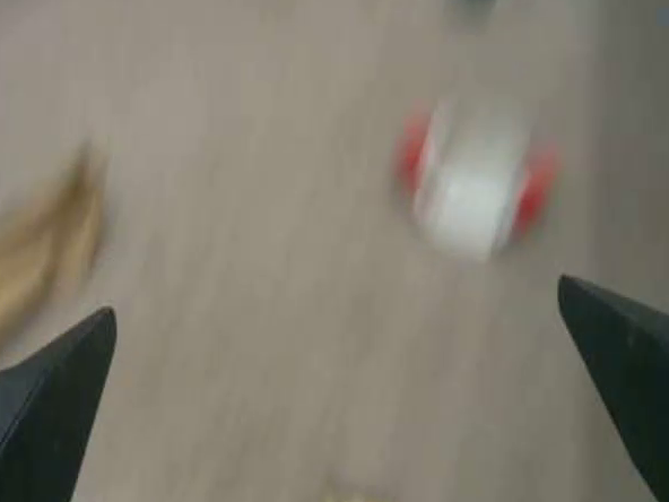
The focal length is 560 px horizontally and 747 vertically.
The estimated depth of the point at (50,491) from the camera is 3.6 in.
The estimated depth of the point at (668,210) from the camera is 23.4 in.
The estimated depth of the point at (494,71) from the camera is 29.2 in.
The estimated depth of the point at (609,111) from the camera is 27.6 in.
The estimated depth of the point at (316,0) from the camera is 33.1 in.
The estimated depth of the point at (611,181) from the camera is 24.4 in.
